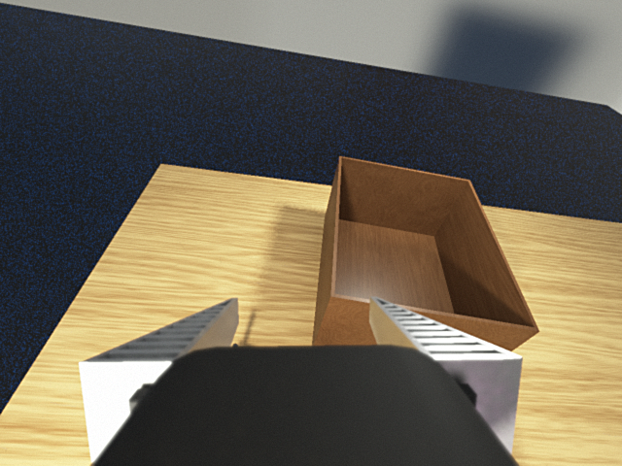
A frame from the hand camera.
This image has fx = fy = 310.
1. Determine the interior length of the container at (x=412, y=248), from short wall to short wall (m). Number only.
0.340
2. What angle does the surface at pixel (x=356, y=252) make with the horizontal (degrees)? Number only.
0
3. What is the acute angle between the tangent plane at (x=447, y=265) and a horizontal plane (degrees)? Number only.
89
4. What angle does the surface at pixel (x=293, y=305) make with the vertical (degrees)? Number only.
90
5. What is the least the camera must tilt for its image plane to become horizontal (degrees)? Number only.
45
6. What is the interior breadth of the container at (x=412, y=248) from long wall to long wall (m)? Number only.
0.274
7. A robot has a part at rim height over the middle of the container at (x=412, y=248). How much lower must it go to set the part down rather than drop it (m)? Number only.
0.170
